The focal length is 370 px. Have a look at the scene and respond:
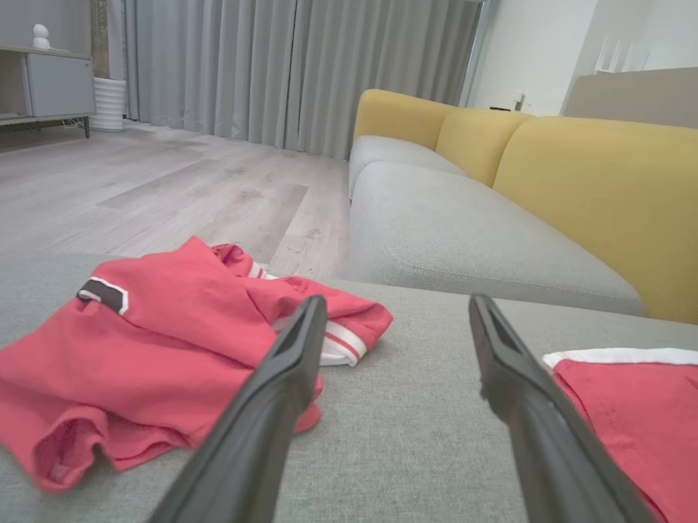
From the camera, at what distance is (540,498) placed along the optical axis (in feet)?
0.189

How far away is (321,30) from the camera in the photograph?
3193 millimetres

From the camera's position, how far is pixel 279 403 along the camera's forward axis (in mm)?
73

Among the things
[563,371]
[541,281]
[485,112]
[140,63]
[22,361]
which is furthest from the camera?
[140,63]

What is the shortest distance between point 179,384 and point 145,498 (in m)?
0.054

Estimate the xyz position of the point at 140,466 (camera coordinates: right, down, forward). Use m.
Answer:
(-0.104, 0.103, 0.189)

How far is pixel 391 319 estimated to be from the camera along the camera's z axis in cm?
29.7

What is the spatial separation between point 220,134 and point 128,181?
186.4 cm

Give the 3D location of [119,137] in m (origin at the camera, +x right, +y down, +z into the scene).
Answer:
(-1.582, -0.862, 2.745)

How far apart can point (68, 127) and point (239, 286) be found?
10.725ft

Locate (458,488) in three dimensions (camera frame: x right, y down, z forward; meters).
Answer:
(0.061, 0.127, 0.191)

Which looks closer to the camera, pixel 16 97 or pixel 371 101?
pixel 16 97

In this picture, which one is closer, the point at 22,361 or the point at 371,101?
the point at 22,361

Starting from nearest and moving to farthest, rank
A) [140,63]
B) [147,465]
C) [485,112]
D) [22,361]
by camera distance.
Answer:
[147,465] < [22,361] < [485,112] < [140,63]

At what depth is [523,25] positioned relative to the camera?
2219mm

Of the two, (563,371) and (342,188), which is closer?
(563,371)

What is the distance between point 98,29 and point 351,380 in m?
3.416

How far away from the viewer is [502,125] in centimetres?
160.3

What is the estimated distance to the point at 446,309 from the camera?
1.275 ft

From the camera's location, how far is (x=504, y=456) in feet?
0.691

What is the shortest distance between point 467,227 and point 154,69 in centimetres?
355.9

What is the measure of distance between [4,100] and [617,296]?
2.831 metres

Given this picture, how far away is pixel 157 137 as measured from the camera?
2966 mm
